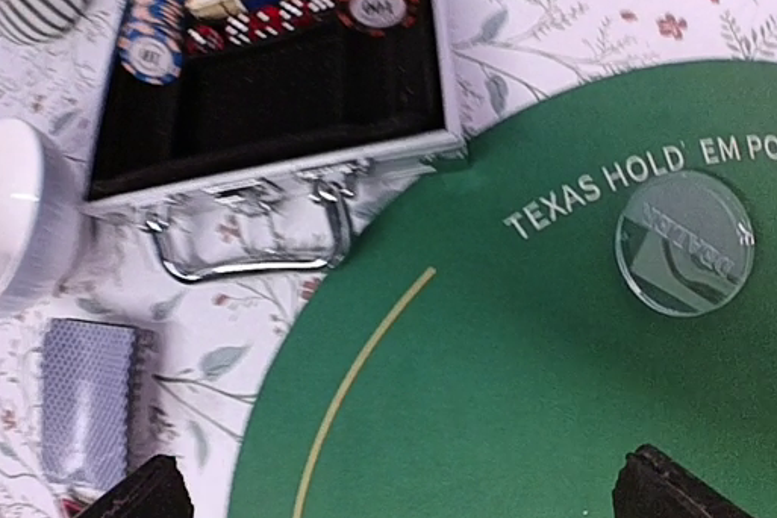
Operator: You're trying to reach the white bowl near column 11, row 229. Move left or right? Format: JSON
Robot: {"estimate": "left"}
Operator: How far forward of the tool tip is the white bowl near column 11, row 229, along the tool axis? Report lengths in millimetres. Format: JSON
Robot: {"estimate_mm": 188}
